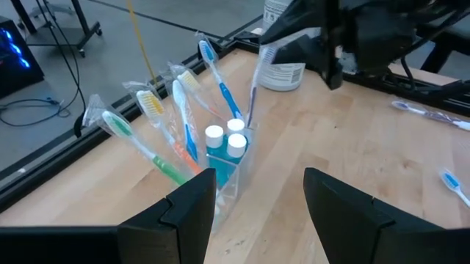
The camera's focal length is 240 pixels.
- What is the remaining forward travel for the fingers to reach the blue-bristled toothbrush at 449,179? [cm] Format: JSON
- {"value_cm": 22.5}
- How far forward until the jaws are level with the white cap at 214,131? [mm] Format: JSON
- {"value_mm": 176}
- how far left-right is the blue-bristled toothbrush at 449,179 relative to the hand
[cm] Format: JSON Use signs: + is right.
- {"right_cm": 32.0}
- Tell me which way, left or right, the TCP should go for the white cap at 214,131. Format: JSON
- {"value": "left"}
